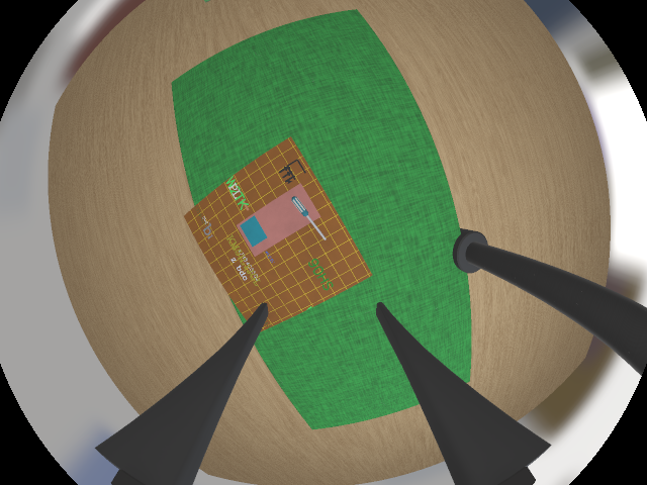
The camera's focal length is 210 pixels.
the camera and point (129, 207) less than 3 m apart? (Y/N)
Y

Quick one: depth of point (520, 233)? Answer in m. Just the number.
1.28

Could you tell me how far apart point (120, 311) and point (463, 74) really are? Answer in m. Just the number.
4.07

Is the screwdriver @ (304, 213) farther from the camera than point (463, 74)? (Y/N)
N

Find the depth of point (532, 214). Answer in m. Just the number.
1.24

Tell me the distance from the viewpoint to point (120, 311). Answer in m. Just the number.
1.57

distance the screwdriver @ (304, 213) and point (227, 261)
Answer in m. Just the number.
0.19

